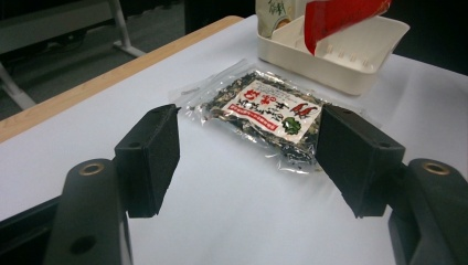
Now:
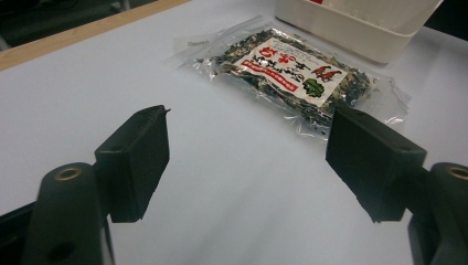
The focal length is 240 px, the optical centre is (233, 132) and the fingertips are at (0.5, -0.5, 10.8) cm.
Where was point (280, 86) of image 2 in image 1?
[262, 127]
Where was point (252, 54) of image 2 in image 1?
[237, 98]
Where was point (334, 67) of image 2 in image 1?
[311, 104]
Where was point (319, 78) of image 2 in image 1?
[297, 116]
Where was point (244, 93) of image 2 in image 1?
[231, 135]
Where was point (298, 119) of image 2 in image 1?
[278, 157]
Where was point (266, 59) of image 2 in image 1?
[250, 101]
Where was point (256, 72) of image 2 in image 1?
[241, 115]
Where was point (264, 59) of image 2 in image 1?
[248, 101]
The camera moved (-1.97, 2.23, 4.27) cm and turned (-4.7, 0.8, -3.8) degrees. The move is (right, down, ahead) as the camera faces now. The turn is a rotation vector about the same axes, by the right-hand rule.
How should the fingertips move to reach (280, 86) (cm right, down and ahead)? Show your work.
Match in image 1: (262, 127)
Lens distortion: small
Without the rotation = (262, 127) rotated by (4.7, -0.8, 3.8) degrees = (260, 109)
Shift in y = 109 - 86 = 23 px
Pixels from centre = 109 - 132 = -23 px
Depth = (focal length * move down - pixels from centre * move ahead) / shift = (240 * 2.23 - (-23) * 4.27) / 23 = (535.2 - (-98.21)) / 23 = 633.41 / 23 = 27.5 cm
Right of the camera = (x - centre x) * depth / focal length = (280 - 233) * 27.5 / 240 = 5.4 cm
Down from the camera = (y - centre y) * depth / focal length = (86 - 132) * 27.5 / 240 = -5.3 cm
From the fingertips = (right, down, depth) - fingertips = (5.4, -5.3, 27.5) - (0.5, -0.5, 10.8) = (4.9, -4.8, 16.7) cm
Between the fingers? no
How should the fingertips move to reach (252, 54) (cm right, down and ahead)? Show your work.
Match in image 1: (237, 98)
Lens distortion: small
Without the rotation = (237, 98) rotated by (4.7, -0.8, 3.8) degrees = (237, 78)
Shift in y = 78 - 54 = 24 px
Pixels from centre = 78 - 132 = -54 px
Depth = (focal length * move down - pixels from centre * move ahead) / shift = (240 * 2.23 - (-54) * 4.27) / 24 = (535.2 - (-230.58)) / 24 = 765.78 / 24 = 31.9 cm
Right of the camera = (x - centre x) * depth / focal length = (252 - 233) * 31.9 / 240 = 2.5 cm
Down from the camera = (y - centre y) * depth / focal length = (54 - 132) * 31.9 / 240 = -10.4 cm
From the fingertips = (right, down, depth) - fingertips = (2.5, -10.4, 31.9) - (0.5, -0.5, 10.8) = (2.0, -9.9, 21.1) cm
Between the fingers? no
